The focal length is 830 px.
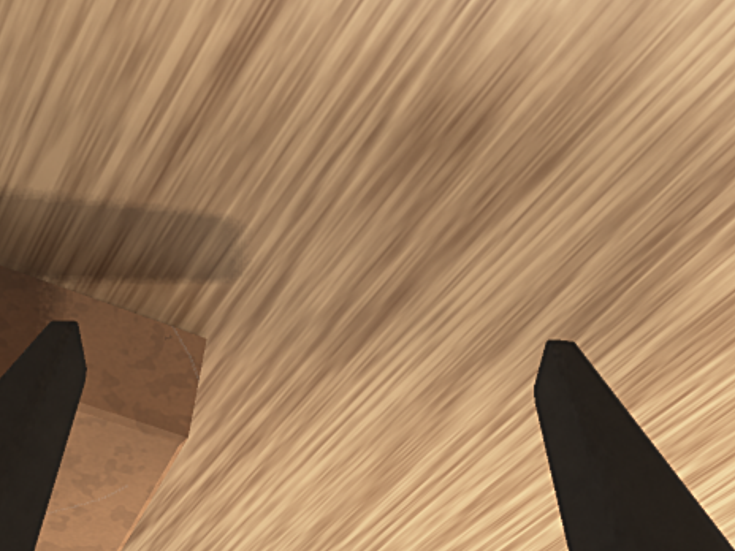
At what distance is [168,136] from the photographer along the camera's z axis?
105mm

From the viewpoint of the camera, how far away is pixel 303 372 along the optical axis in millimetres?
133

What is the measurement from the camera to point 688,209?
114 millimetres

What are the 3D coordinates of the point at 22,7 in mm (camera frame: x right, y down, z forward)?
(-40, -31, 93)

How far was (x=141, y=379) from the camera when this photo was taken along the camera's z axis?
0.115 meters

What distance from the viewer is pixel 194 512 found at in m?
0.156

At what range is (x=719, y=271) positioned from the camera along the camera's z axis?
121mm

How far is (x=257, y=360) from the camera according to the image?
13.1cm

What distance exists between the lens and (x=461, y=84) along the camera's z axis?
10.1 cm

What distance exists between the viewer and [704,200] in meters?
0.113
